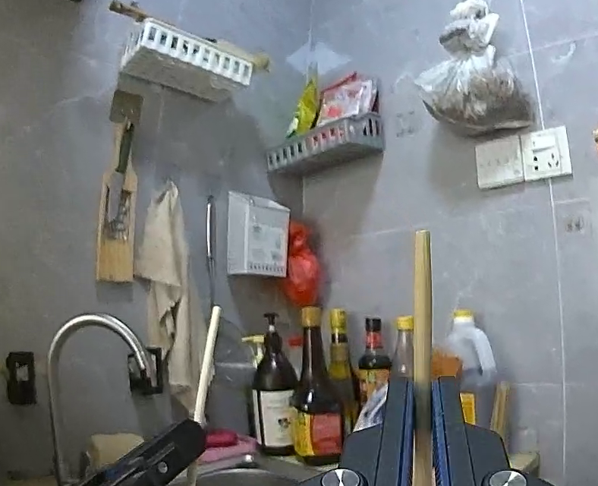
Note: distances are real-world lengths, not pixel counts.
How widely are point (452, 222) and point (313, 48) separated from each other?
0.66m

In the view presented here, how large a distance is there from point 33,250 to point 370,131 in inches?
26.72

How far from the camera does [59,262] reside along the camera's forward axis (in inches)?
28.31

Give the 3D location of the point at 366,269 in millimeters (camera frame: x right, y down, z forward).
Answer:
(140, 55, 956)

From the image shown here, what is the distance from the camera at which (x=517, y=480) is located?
2.79 inches

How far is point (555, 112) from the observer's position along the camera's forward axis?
2.262 feet

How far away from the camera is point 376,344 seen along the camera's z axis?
2.812 feet

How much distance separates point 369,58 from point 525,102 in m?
0.43

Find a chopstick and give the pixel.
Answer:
[422,309]

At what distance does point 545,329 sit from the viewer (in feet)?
2.18

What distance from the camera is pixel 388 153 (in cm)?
94.8

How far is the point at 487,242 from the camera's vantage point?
76.0cm

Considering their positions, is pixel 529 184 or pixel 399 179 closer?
pixel 529 184

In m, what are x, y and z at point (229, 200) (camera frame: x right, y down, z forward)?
(-0.147, -0.089, 0.970)

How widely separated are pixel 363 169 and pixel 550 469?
0.70m

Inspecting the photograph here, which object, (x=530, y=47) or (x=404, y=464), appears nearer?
(x=404, y=464)

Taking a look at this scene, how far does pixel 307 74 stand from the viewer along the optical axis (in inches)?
46.64

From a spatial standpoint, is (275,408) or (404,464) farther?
(275,408)
